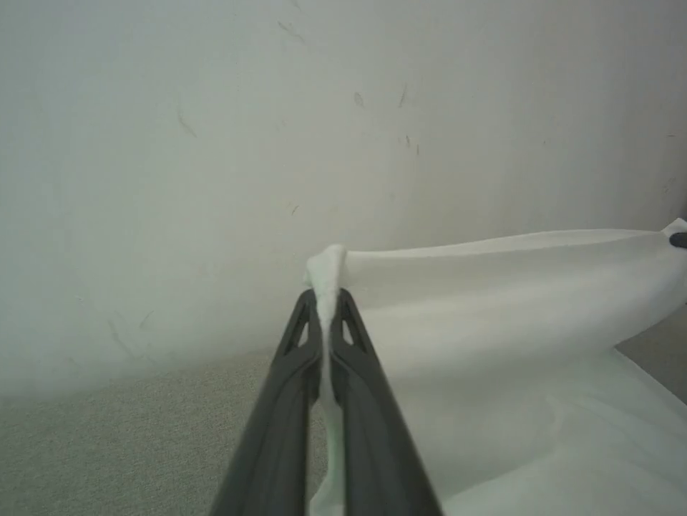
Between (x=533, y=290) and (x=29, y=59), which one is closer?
(x=533, y=290)

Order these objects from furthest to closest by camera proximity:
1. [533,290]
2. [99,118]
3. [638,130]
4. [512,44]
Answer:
[638,130]
[512,44]
[99,118]
[533,290]

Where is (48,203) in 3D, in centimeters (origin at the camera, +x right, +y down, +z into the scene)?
(-31.0, -5.7, 35.7)

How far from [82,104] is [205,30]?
142 mm

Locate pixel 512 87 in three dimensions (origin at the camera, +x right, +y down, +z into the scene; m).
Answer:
(0.252, -0.255, 0.523)

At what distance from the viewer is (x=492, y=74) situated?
0.499 metres

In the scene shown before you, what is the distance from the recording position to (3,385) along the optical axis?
1.383ft

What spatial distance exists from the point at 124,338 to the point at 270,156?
0.304 m

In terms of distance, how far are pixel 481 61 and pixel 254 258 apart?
41.6cm

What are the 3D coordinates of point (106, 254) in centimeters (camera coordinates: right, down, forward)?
(-27.6, -0.4, 40.4)

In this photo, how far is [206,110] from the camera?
0.378 m

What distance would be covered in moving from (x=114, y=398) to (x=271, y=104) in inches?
13.40

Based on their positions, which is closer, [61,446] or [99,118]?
[61,446]

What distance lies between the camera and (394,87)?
0.450 meters

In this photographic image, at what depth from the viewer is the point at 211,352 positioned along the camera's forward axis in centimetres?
51.9

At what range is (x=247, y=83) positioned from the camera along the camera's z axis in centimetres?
38.2

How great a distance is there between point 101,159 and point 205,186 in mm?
107

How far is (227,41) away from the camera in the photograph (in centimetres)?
35.7

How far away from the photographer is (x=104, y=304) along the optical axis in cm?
42.9

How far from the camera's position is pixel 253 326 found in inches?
20.82

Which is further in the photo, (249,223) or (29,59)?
(249,223)

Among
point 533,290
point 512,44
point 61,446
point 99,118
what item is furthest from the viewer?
point 512,44

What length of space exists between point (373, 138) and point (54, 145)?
0.358 metres
